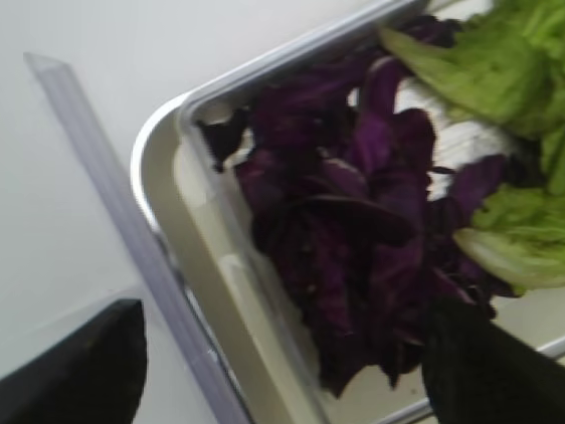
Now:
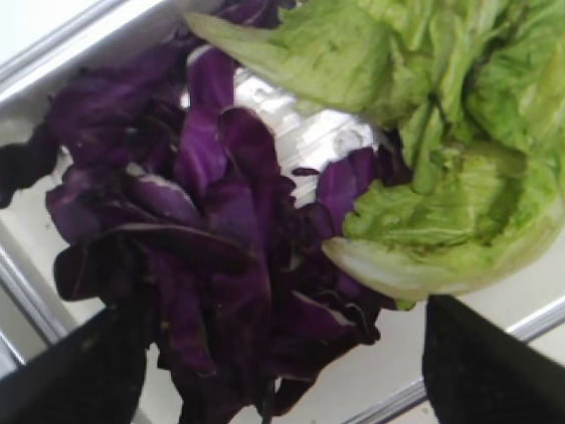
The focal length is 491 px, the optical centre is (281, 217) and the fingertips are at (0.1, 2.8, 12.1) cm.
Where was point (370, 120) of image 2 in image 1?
[513, 131]
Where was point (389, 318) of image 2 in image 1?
[499, 302]
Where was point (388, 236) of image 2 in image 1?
[511, 231]
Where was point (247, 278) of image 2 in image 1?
[404, 250]
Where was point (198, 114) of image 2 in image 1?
[370, 112]
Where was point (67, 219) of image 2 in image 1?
[256, 189]
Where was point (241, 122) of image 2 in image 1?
[413, 121]
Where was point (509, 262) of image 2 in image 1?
out of view
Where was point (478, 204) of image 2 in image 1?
out of view
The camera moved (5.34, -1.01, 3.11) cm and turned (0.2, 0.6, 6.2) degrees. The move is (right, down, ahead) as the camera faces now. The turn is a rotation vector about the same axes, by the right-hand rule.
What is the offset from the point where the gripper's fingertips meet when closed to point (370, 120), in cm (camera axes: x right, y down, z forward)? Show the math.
Match in image 1: (513, 131)
Lens distortion: small
Corrected for the turn = (513, 131) rotated by (-0.2, -0.6, -6.2) degrees = (496, 109)
Parallax in x = 496 − 370 = 126 px
Pixels from centre = 496 − 281 = 215 px
Depth = (focal length × move right − pixels from centre × move ahead) / parallax = (491 × 5.34 − 215 × 3.11) / 126 = (2621.94 − 668.65) / 126 = 1953.29 / 126 = 15.5 cm
Right of the camera = (x − centre x) × depth / focal length = (370 − 281) × 15.5 / 491 = 2.8 cm
Down from the camera = (y − centre y) × depth / focal length = (120 − 217) × 15.5 / 491 = -3.1 cm
From the fingertips = (right, down, depth) − fingertips = (2.8, -3.1, 15.5) − (0.1, 2.8, 12.1) = (2.7, -5.9, 3.4) cm
If I closed now, would that point be between the fingertips? no
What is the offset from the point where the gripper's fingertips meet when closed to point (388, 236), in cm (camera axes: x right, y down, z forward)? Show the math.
Match in image 1: (511, 231)
Lens distortion: small
Corrected for the turn = (511, 231) rotated by (-0.2, -0.6, -6.2) degrees = (505, 208)
Parallax in x = 505 − 388 = 117 px
Pixels from centre = 505 − 281 = 224 px
Depth = (focal length × move right − pixels from centre × move ahead) / parallax = (491 × 5.34 − 224 × 3.11) / 117 = (2621.94 − 696.64) / 117 = 1925.3 / 117 = 16.5 cm
Right of the camera = (x − centre x) × depth / focal length = (388 − 281) × 16.5 / 491 = 3.6 cm
Down from the camera = (y − centre y) × depth / focal length = (236 − 217) × 16.5 / 491 = 0.6 cm
From the fingertips = (right, down, depth) − fingertips = (3.6, 0.6, 16.5) − (0.1, 2.8, 12.1) = (3.5, -2.2, 4.4) cm
If I closed now, would that point be between the fingertips? no
